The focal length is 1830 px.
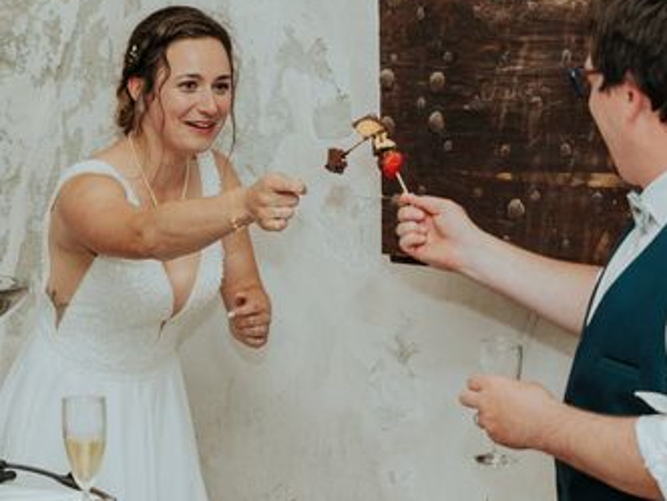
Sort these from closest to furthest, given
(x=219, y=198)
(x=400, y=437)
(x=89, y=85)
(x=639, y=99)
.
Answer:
(x=639, y=99) < (x=219, y=198) < (x=400, y=437) < (x=89, y=85)

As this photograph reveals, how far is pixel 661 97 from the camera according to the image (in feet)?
9.07

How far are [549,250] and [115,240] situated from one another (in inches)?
38.8

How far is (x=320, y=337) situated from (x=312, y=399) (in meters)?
0.18

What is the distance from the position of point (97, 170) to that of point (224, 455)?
1.33 metres

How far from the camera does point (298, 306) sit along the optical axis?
4985 millimetres

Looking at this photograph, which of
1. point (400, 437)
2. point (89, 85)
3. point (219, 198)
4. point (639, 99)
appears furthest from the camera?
point (89, 85)

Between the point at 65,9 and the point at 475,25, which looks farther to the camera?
the point at 65,9

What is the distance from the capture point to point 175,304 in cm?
444

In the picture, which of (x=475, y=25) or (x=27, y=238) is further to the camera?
(x=27, y=238)

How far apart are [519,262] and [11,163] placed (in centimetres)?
263

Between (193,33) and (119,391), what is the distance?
0.89m

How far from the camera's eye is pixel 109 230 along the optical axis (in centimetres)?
411

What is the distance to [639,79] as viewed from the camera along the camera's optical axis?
2.77 m

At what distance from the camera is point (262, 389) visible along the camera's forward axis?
515cm

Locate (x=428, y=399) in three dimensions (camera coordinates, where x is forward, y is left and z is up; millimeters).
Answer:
(4604, -240, -374)

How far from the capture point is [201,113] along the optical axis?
4397 mm

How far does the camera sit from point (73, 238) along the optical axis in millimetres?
4294

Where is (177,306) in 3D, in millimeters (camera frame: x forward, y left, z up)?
(4456, 379, -137)

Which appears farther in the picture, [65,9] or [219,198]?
[65,9]

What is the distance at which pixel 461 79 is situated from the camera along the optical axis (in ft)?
13.0

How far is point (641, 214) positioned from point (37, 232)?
3156 mm

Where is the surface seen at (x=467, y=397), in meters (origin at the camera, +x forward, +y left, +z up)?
(2.99, -0.22, -0.24)
